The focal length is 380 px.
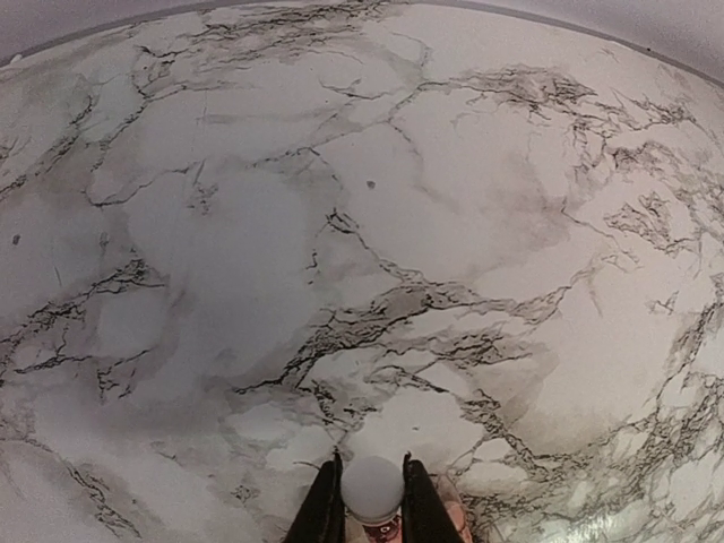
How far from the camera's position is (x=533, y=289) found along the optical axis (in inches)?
6.61

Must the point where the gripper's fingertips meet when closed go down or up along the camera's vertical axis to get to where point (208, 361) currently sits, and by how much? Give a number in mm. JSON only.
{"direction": "up", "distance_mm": 21}

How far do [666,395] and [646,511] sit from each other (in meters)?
0.07

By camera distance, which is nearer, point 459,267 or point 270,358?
point 270,358

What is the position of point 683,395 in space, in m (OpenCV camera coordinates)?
(0.194, 0.072, 0.172)

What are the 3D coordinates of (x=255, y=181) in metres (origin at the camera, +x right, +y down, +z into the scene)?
(-0.049, -0.042, 0.157)

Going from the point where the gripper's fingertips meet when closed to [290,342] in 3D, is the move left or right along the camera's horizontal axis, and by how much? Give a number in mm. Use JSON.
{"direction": "left", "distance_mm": 32}

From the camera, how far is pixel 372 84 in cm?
17.8

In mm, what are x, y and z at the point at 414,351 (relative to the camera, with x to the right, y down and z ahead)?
(19, 29, 153)

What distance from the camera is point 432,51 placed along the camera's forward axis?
19.1 centimetres

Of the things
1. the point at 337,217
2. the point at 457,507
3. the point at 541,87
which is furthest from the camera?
the point at 541,87

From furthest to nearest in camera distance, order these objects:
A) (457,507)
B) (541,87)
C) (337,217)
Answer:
(541,87), (337,217), (457,507)

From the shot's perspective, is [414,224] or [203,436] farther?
[414,224]

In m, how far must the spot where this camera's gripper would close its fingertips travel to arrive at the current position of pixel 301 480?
0.06

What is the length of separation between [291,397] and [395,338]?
4.8 centimetres

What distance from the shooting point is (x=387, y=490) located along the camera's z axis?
0.245 ft

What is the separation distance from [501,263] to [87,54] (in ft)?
0.86

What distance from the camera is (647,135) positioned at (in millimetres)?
212

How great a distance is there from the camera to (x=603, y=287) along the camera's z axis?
175 mm

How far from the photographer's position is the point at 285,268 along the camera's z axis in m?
0.15

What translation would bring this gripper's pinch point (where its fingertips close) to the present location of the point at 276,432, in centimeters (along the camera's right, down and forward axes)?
(-3.7, 0.7, 4.5)

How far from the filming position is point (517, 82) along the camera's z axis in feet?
0.65

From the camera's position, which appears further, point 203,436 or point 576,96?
point 576,96

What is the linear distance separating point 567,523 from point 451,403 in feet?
0.31

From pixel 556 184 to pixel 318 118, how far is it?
5.01 inches

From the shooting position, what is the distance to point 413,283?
0.16 metres

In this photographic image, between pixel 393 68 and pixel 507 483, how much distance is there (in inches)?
8.37
